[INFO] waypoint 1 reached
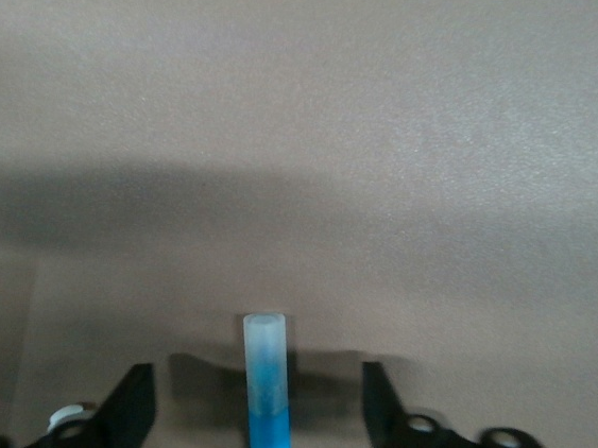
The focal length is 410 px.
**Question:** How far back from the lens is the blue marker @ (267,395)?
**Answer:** 14.2 cm.

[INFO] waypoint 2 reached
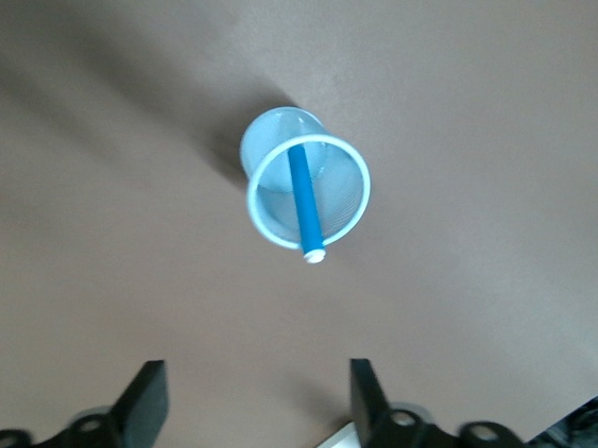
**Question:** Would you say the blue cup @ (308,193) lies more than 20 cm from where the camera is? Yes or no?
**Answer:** Yes.

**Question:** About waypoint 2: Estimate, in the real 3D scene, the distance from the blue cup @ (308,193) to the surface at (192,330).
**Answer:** 22.8 cm.

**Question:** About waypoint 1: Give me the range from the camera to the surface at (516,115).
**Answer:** 14.2 cm.

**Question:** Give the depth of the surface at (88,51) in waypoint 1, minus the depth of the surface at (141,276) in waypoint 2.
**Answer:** -25.5 cm.

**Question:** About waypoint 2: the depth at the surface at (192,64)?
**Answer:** 32.0 cm.

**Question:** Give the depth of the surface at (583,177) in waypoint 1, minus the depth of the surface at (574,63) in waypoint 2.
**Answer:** -24.2 cm.

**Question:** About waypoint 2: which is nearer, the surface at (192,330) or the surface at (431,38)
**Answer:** The surface at (431,38).

